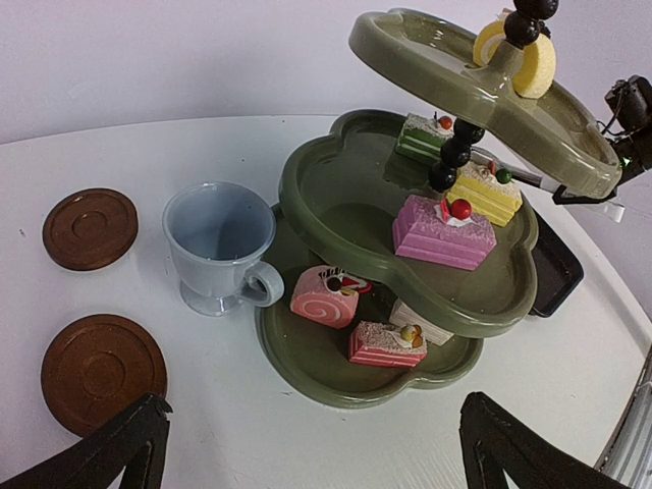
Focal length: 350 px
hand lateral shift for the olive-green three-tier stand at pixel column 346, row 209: right by 0.9 in
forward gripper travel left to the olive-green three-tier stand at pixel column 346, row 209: 6.6 in
